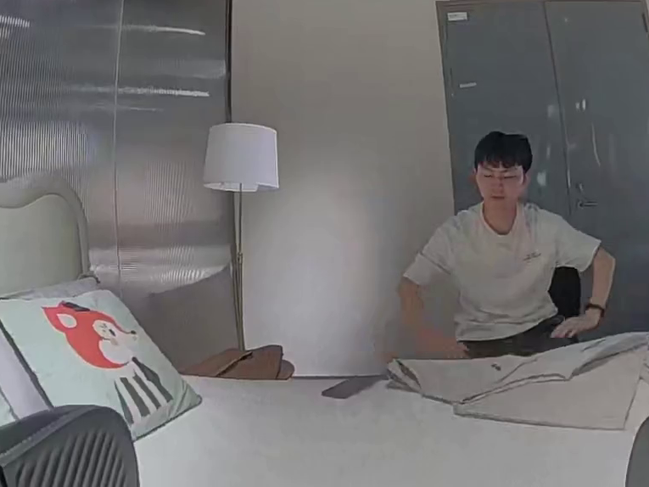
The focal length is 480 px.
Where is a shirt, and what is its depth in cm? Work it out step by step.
Location: (499, 271)
Edge pixels: (455, 326), (542, 210)
Apparent size = √((542 - 455)² + (326 - 210)²) = 145 px
Actual size ≈ 50.6 cm
Depth = focal length · actual size / apparent size = 480 · 50.6 / 145 = 167.5 cm
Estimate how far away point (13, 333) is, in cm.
78.6
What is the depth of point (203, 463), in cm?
78.1
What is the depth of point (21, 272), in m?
1.085
